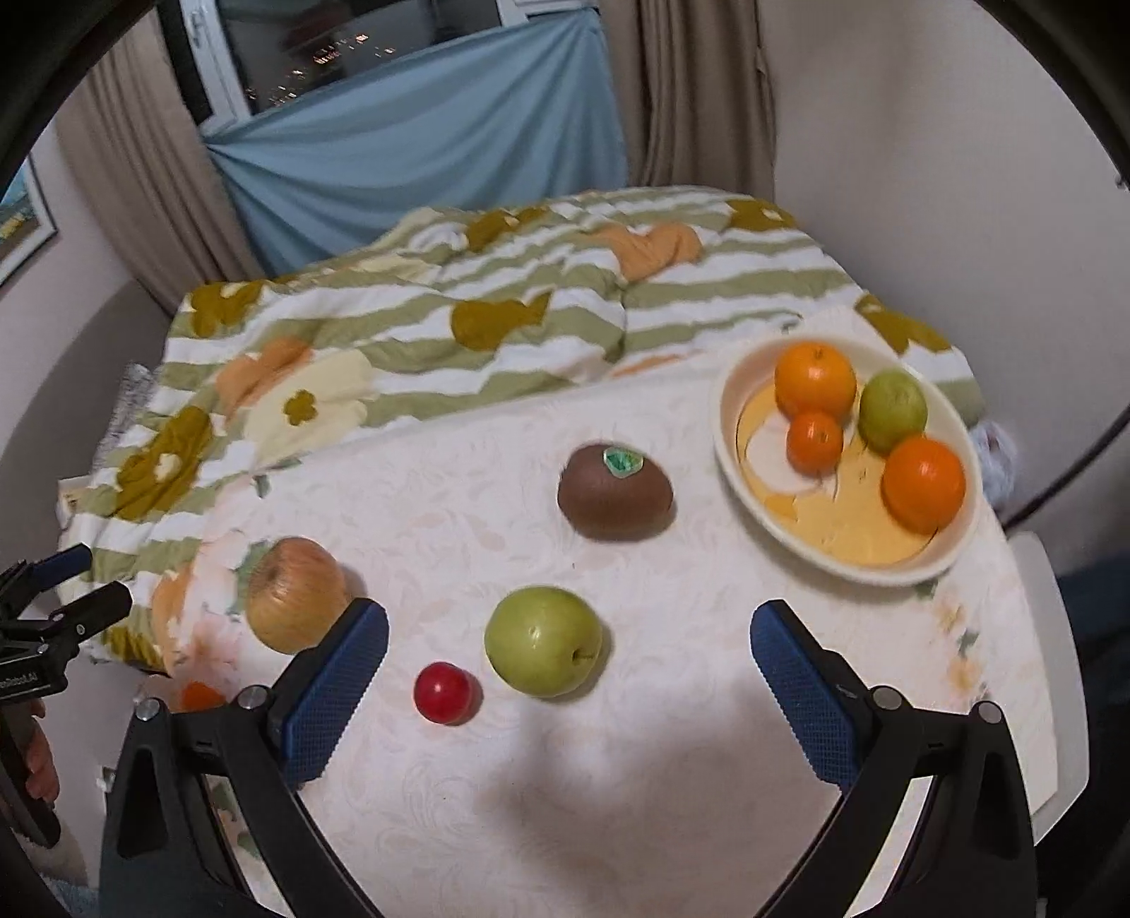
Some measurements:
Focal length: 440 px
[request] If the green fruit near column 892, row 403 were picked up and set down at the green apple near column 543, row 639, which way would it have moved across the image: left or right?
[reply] left
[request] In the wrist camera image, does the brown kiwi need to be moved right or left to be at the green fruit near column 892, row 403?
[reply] right
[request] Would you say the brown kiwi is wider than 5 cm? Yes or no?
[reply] yes
